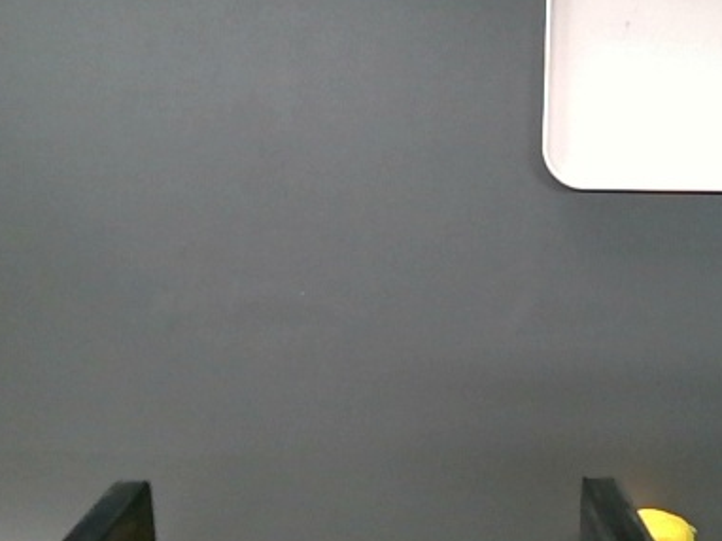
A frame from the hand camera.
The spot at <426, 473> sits 64.3 centimeters from the camera.
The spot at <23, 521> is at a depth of 68.6 centimeters.
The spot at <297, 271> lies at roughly 62.9 centimeters from the camera.
